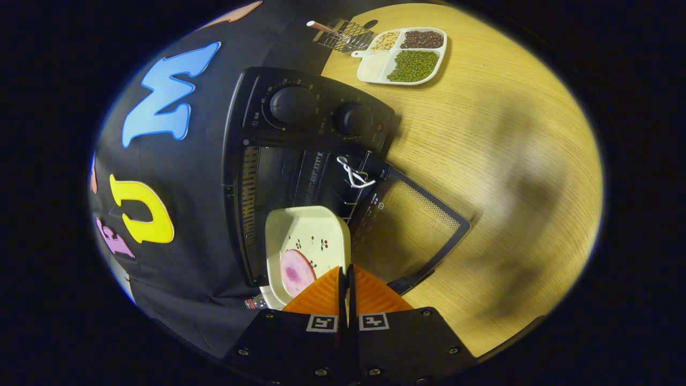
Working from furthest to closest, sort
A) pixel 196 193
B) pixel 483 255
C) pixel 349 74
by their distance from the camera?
pixel 196 193 > pixel 349 74 > pixel 483 255

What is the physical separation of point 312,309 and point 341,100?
0.589ft

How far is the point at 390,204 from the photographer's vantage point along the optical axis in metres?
0.17

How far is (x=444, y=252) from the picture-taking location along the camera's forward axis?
0.12 meters

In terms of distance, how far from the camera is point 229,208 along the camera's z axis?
143 mm

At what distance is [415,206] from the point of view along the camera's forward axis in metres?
0.15

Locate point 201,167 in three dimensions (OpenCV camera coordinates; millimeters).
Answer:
(-410, -93, 358)

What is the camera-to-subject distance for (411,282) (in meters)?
0.14

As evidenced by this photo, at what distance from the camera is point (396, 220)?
169 millimetres

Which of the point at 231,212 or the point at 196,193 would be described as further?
the point at 196,193

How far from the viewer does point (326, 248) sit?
15.7 cm

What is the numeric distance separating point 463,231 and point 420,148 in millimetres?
114

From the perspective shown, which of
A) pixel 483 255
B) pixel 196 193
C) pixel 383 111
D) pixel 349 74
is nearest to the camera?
pixel 483 255

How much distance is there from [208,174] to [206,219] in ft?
0.68

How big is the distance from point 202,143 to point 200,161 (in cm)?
6.1

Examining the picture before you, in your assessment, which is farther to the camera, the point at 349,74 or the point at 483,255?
the point at 349,74

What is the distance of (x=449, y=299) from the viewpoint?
137 millimetres

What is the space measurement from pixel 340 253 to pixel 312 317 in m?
0.08

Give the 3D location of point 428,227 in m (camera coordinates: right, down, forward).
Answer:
(0.072, 0.030, 0.135)

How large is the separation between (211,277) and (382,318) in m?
0.87

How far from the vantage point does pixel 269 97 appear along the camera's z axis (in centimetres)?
10.0

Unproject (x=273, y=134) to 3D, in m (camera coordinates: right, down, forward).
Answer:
(-0.059, -0.057, 0.124)

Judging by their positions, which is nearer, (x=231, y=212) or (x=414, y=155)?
(x=231, y=212)
